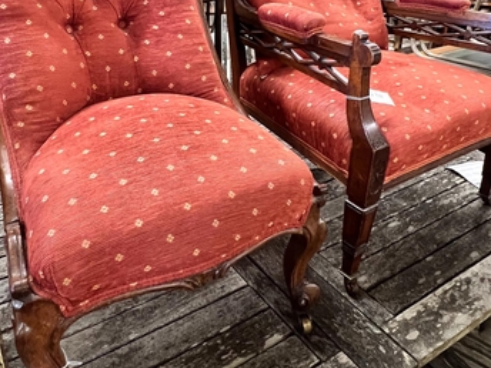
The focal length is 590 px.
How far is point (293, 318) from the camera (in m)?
1.163
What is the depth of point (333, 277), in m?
1.278
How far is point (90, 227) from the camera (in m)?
0.837
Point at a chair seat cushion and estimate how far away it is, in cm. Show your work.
Location: (152, 197)
Edges: (26, 231), (297, 157)
Apparent span = sqrt((297 - 26)^2 + (231 - 157)^2) = 281 px
Actual span: about 44.0 cm
Distance = focal length * actual span / apparent span = 590 * 44.0 / 281 = 92.4 cm
